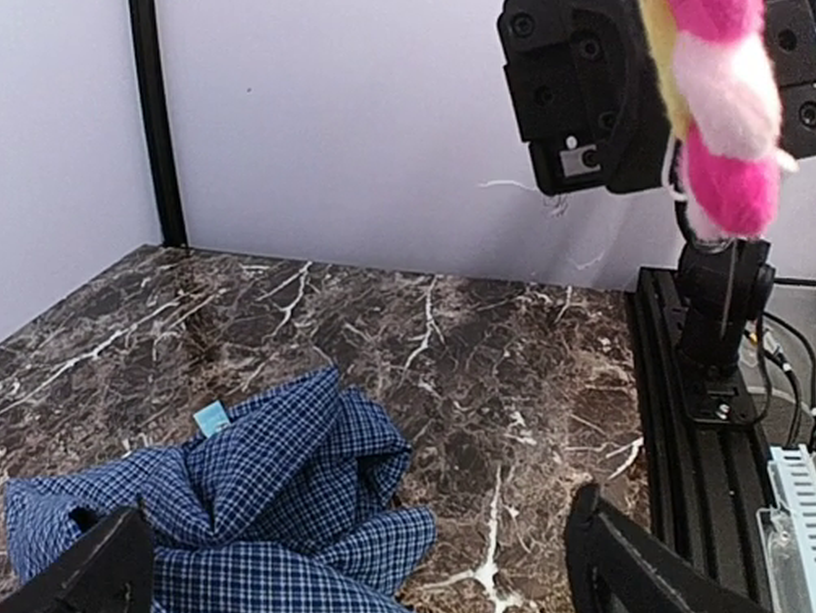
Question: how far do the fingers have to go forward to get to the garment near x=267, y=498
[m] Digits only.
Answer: 0.130

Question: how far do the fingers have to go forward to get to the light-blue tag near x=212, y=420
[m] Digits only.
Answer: 0.202

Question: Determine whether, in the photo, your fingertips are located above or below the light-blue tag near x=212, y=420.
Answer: below

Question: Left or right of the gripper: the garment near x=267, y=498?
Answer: left

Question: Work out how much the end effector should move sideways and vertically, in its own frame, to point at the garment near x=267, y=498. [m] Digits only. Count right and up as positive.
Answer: [-0.040, -0.141]

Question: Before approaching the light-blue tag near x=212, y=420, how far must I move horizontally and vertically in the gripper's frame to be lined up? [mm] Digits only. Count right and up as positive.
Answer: [-83, -151]

